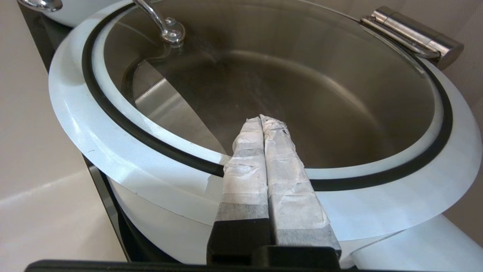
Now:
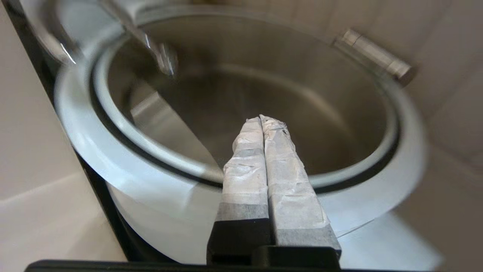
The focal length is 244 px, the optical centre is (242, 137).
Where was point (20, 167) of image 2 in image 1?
[26, 160]
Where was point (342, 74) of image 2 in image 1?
[373, 56]
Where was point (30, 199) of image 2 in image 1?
[35, 194]
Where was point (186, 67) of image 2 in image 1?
[199, 53]
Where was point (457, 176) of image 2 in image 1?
out of view
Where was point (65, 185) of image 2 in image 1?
[72, 179]
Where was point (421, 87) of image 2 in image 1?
[463, 70]
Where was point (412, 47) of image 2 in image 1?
[454, 24]
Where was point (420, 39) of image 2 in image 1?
[465, 13]
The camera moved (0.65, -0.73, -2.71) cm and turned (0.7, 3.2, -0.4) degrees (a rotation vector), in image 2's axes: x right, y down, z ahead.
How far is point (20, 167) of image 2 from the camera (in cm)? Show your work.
Match in image 1: (26, 160)
Lens distortion: small
Corrected for the turn = (26, 160) rotated by (-0.7, -3.2, 0.4) degrees = (0, 163)
Parallax in x = 0 - 20 = -20 px
Pixels from centre = 0 - 242 = -242 px
Depth = (focal length · move right - pixels from centre · move ahead) / parallax = (244 · 0.65 - (-242) · (-2.71)) / (-20) = (158.6 - 655.82) / (-20) = -497.22 / (-20) = 24.9 cm
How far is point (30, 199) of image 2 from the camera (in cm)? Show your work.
Match in image 1: (35, 194)
Lens distortion: small
Corrected for the turn = (35, 194) rotated by (-0.7, -3.2, 0.4) degrees = (9, 199)
Parallax in x = 9 - 30 = -21 px
Pixels from centre = 9 - 242 = -233 px
Depth = (focal length · move right - pixels from centre · move ahead) / parallax = (244 · 0.65 - (-233) · (-2.71)) / (-21) = (158.6 - 631.43) / (-21) = -472.83 / (-21) = 22.5 cm
